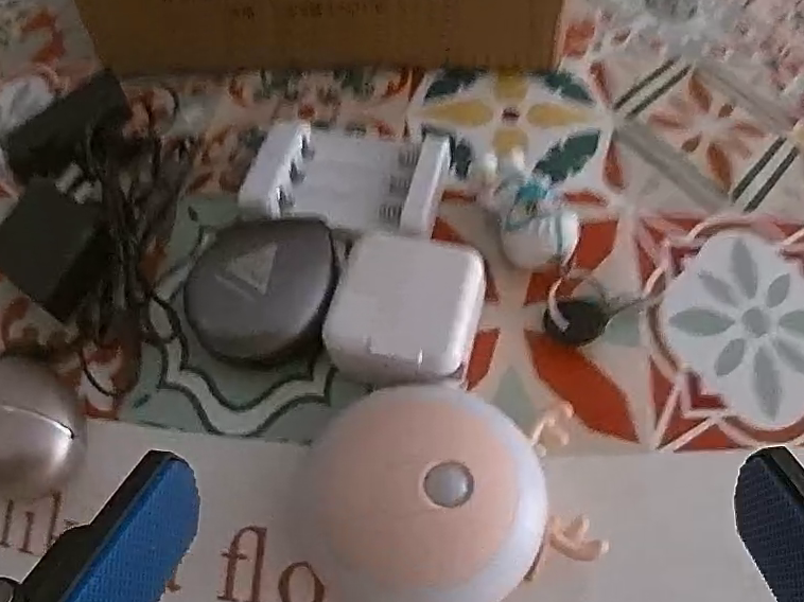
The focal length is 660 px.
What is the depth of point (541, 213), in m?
0.222
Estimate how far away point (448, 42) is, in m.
0.281
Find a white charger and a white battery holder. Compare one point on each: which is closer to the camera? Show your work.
White charger: pixel (403, 315), depth ≈ 19.8 cm
White battery holder: pixel (356, 186), depth ≈ 25.4 cm
Compare the depths: 19.8 < 25.4
Closer to the camera: white charger
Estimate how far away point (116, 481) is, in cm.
19.5
